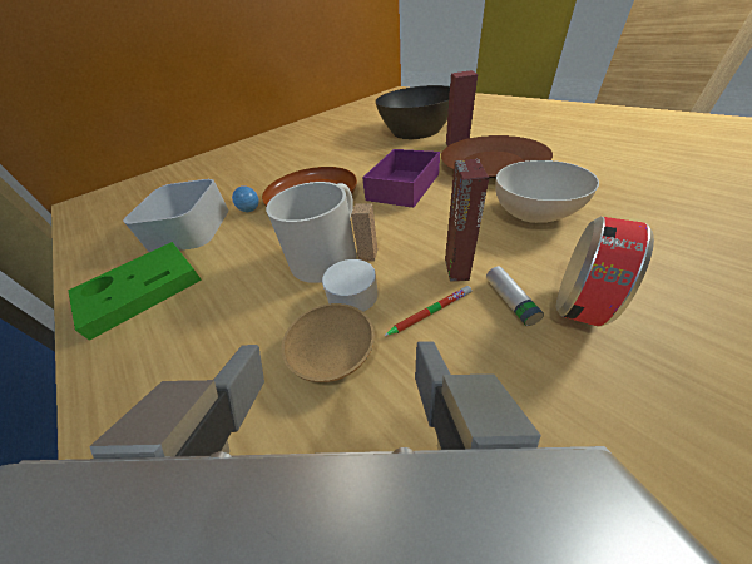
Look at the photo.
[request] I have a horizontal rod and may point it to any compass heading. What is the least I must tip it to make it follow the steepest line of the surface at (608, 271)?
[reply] about 51 degrees
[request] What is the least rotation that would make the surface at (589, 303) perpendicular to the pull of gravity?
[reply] about 88 degrees
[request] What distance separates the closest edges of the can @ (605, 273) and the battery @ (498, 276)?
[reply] about 11 mm
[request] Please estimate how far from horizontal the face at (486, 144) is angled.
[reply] about 22 degrees
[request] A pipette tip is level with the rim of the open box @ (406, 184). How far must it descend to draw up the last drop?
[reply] about 35 mm
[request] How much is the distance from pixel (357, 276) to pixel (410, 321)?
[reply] about 69 mm
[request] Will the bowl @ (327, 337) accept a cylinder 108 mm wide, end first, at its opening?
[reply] no
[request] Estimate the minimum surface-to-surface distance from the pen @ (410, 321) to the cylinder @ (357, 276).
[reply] about 37 mm
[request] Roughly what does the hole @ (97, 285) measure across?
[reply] about 35 mm
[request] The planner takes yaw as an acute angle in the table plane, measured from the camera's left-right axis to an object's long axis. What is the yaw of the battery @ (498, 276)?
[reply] about 75 degrees
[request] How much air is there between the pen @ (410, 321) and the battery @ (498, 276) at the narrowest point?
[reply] about 21 mm
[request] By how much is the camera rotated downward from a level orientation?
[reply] about 43 degrees
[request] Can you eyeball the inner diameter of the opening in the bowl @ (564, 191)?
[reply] about 105 mm
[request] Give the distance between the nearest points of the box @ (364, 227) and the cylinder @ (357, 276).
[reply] about 31 mm
